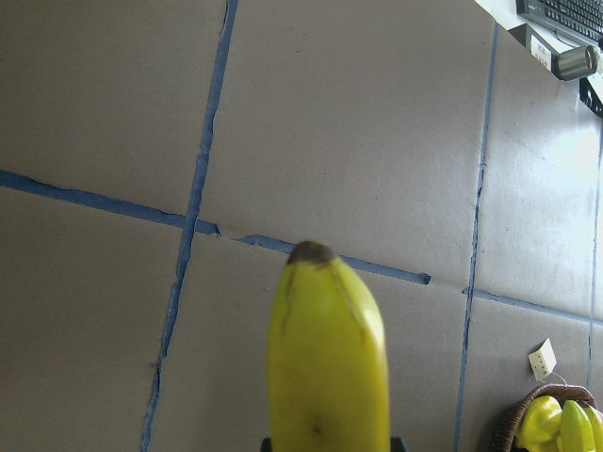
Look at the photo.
Question: Using depth, how far is pixel (458, 45) from pixel (45, 150), in cm? Round it.
Answer: 51 centimetres.

Question: Using depth, how far is pixel (486, 72) from pixel (594, 91), in cm? Round it.
Answer: 59 centimetres.

Question: Using depth, how far is pixel (501, 298) from pixel (437, 337), in cm? Round it.
Answer: 15 centimetres.

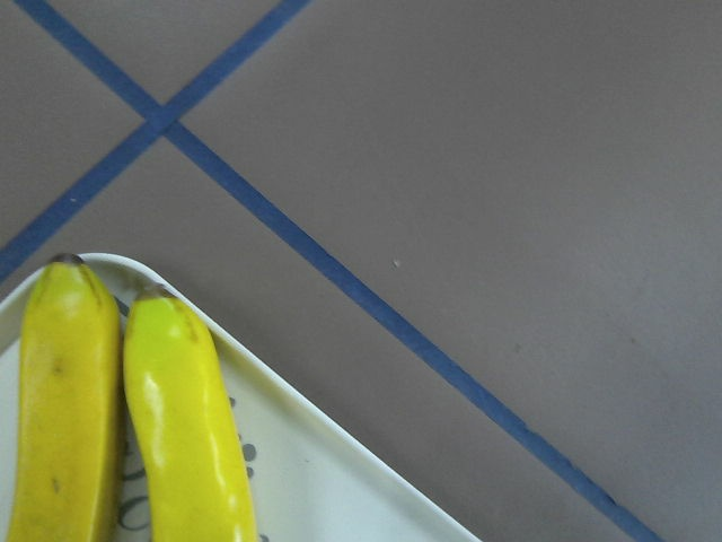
Question: Using depth, how far is pixel (375, 68) from pixel (211, 24), in cm? Round it.
Answer: 8 centimetres.

Question: Using depth, how far is pixel (109, 148) from pixel (650, 453), in cm? Round it.
Answer: 31 centimetres.

Question: Using depth, how far is pixel (34, 256) from pixel (517, 186), in cm? Round it.
Answer: 23 centimetres.

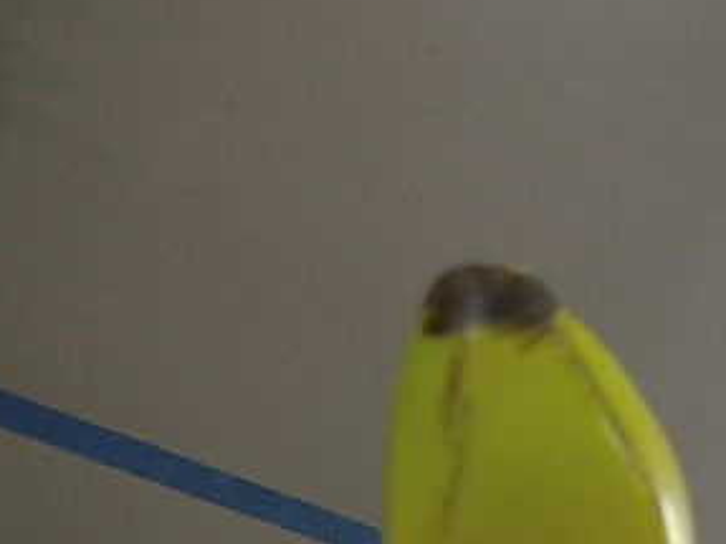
Question: Using depth, how far is pixel (94, 459) from pixel (492, 218), in cm? Round it.
Answer: 15 centimetres.

Question: Using depth, how far is pixel (461, 115) from pixel (438, 403), in cm? Round it.
Answer: 27 centimetres.

Question: Using depth, how far is pixel (416, 142) from pixel (198, 279), in cm? Round it.
Answer: 9 centimetres.

